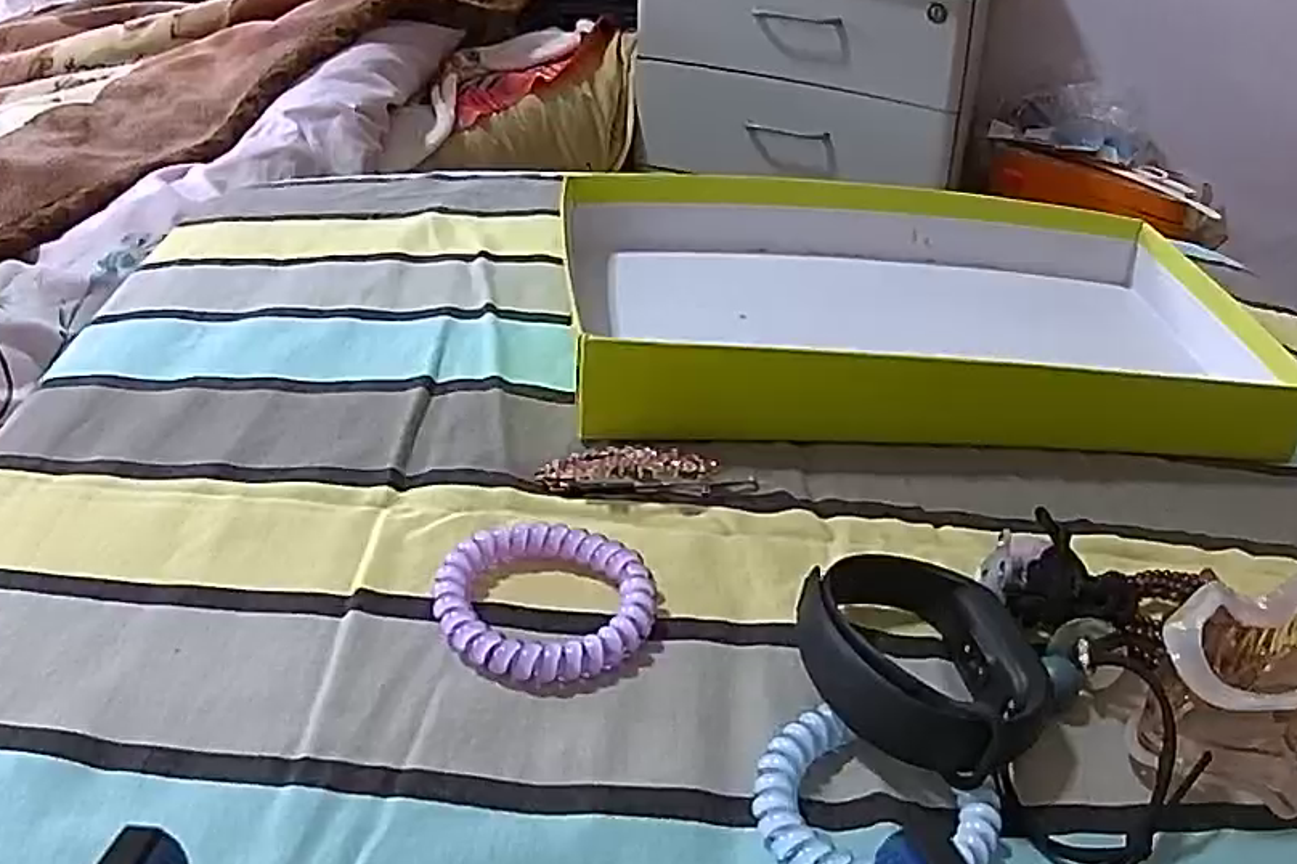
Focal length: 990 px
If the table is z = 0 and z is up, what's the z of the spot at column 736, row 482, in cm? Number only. 0.0
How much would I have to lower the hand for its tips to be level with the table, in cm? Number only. 5.6
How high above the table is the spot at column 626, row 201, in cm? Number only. 2.1
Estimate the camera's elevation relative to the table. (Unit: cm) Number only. 16.9
